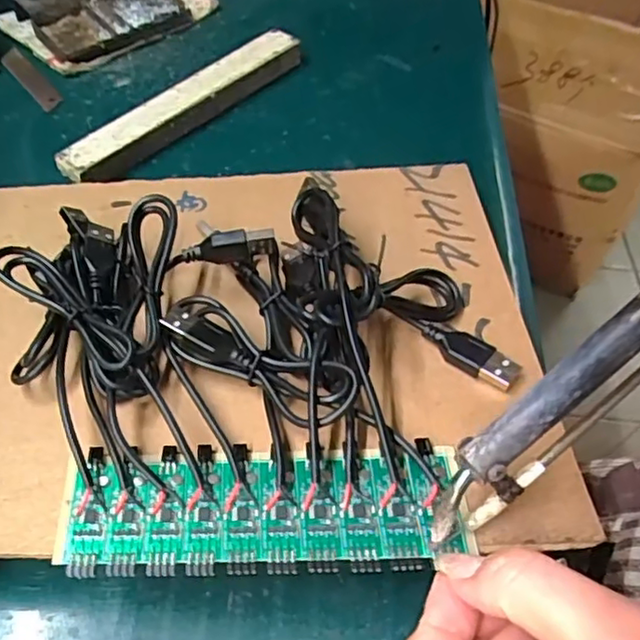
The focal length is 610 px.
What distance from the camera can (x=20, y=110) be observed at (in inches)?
17.20

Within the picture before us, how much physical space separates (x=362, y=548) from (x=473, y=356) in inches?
3.60

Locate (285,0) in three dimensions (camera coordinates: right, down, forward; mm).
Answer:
(-34, -264, 551)

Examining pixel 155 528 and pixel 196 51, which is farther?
pixel 196 51

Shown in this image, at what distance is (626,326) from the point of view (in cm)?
19.8

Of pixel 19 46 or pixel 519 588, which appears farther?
pixel 19 46

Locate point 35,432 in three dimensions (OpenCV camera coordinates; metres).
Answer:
(-0.112, 0.044, 0.225)

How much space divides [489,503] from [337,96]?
339 mm

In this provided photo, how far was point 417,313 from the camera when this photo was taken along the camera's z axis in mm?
262

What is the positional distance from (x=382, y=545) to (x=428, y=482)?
29 mm

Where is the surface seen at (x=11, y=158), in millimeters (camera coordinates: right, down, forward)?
(-210, -109, 405)

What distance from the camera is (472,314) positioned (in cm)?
27.8

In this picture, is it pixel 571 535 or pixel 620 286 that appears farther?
pixel 620 286

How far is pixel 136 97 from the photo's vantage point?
459mm

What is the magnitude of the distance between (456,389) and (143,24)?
1.336 feet

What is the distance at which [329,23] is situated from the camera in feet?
1.765

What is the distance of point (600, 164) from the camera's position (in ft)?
3.903

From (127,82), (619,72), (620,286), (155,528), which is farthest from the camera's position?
(620,286)

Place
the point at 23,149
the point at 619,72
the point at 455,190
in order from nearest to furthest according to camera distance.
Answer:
the point at 455,190 < the point at 23,149 < the point at 619,72

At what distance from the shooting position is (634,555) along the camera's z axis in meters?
0.298

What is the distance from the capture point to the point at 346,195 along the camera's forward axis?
0.331 meters

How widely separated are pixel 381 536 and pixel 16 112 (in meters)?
0.401

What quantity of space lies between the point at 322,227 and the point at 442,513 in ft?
0.434
